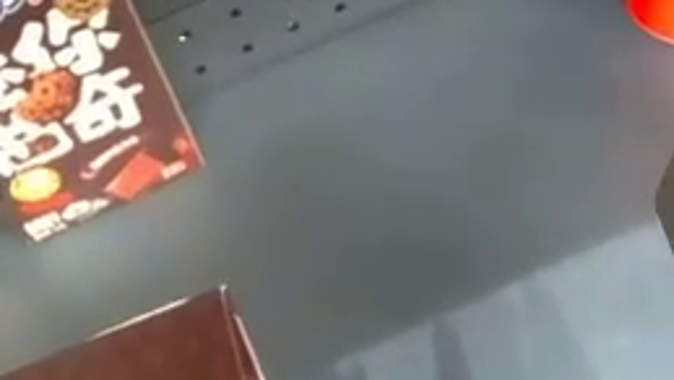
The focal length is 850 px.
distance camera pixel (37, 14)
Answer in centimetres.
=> 29.8
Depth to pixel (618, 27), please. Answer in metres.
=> 0.415
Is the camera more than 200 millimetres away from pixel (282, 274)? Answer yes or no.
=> Yes.
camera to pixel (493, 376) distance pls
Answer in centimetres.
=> 32.9
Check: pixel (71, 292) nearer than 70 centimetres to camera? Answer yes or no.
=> Yes.
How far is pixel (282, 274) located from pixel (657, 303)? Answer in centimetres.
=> 14.8
